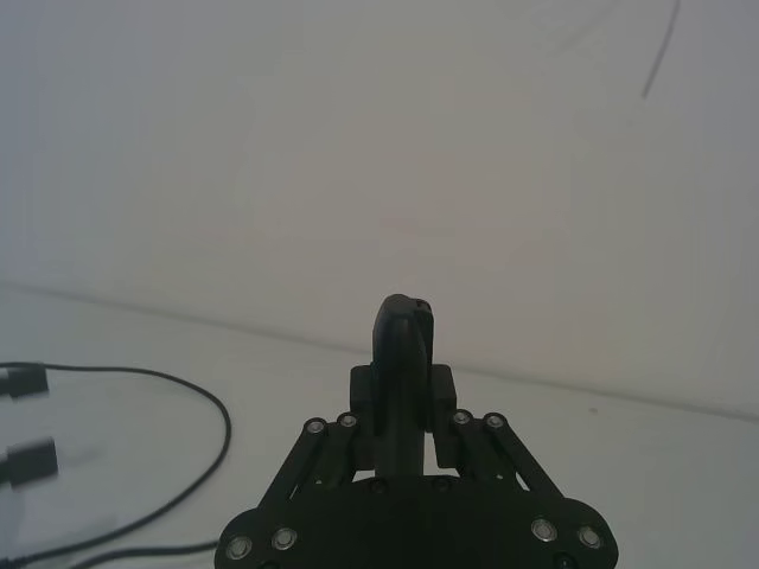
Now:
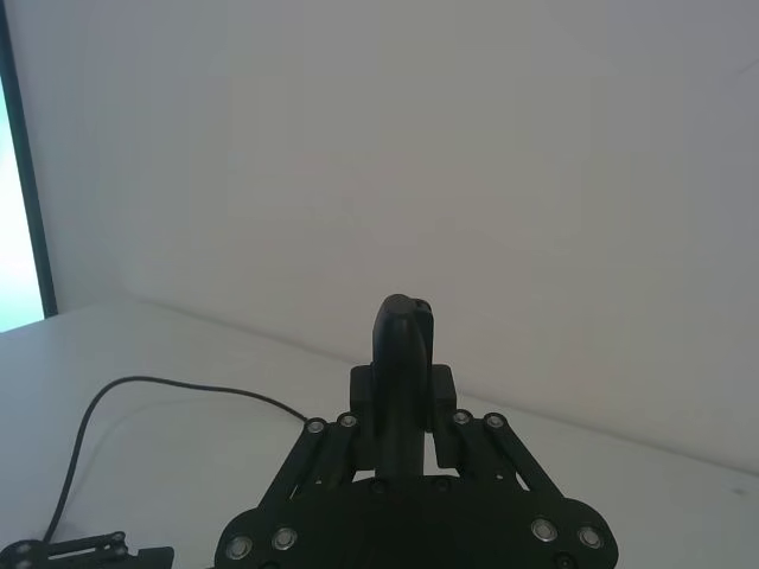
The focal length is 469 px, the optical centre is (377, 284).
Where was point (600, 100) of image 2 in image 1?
[450, 46]
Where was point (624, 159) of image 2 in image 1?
[474, 102]
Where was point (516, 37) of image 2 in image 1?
out of view
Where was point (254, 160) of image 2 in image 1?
[123, 116]
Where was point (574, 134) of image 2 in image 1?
[430, 79]
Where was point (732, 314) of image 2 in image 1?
[571, 240]
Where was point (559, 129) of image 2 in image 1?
[416, 75]
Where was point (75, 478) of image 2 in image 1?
out of view
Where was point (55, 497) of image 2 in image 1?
out of view
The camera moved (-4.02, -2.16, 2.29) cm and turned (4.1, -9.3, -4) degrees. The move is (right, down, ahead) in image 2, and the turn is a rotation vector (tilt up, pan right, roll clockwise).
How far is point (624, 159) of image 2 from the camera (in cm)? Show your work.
Match in image 1: (474, 102)
Lens distortion: small
Corrected for the turn = (474, 102) rotated by (-4.1, 9.3, 4) degrees = (565, 142)
Disparity in x = 565 − 624 = -59 px
Pixels from centre = 565 − 377 = 188 px
Depth = (focal length × move right − pixels from centre × move ahead) ÷ disparity = (469 × (-4.02) − 188 × 2.29) ÷ (-59) = (-1885.38 − 430.52) ÷ (-59) = -2315.9 ÷ (-59) = 39.3 cm
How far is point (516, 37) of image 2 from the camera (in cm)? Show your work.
Match in image 1: out of view, so can't triangulate
Depth by eye ≈ 40.7 cm
